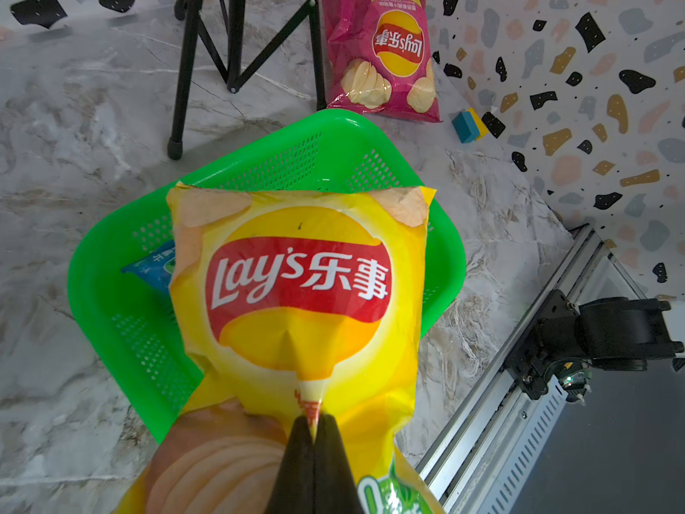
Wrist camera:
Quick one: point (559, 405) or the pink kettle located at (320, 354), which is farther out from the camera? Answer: no pink kettle in view
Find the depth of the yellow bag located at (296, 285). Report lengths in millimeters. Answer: 103
